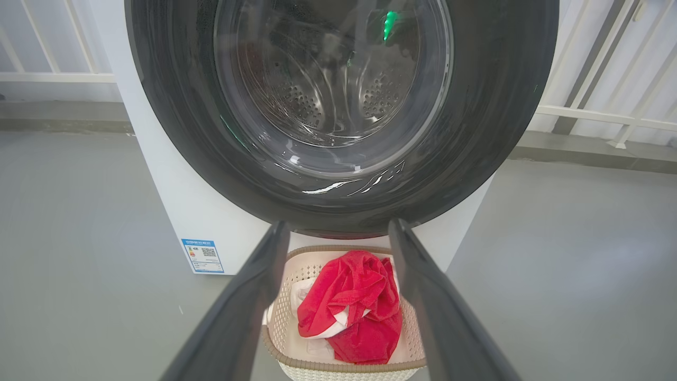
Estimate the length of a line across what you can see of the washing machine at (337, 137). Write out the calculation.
Physical size ≈ 57.5 cm
Opposite edges: (137, 137), (519, 137)
Apparent size = 519 - 137 = 382 px
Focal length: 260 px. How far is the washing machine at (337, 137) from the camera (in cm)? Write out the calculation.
Distance = focal length · physical size / apparent size = 260 · 57.5 / 382 = 39.1 cm
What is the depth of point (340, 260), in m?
0.512
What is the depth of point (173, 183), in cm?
47.7
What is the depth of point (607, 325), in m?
0.624
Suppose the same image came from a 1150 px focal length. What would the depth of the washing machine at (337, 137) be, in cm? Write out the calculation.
Distance = focal length · physical size / apparent size = 1150 · 57.5 / 382 = 173.1 cm
